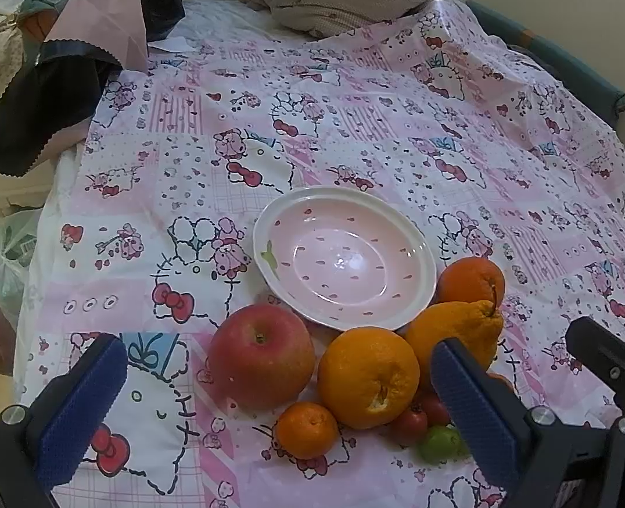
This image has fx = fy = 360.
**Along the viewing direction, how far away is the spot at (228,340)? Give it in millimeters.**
Around 244 millimeters.

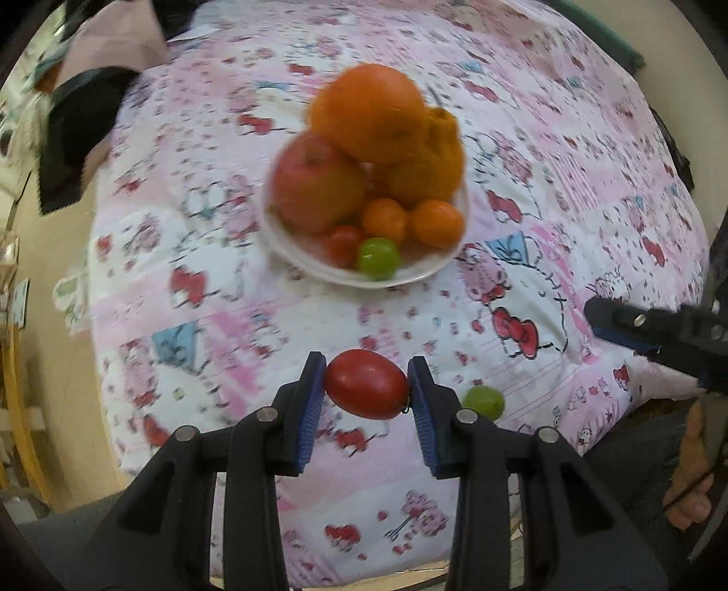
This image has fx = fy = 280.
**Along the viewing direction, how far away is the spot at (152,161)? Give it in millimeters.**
Around 245 millimeters.

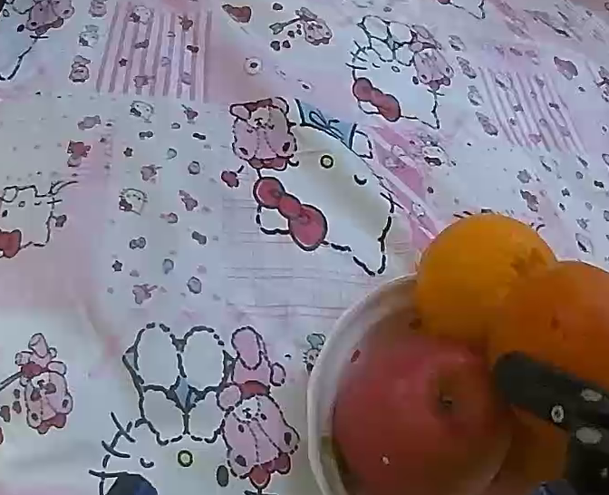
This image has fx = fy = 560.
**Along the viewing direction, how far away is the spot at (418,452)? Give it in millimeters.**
Around 213 millimeters.

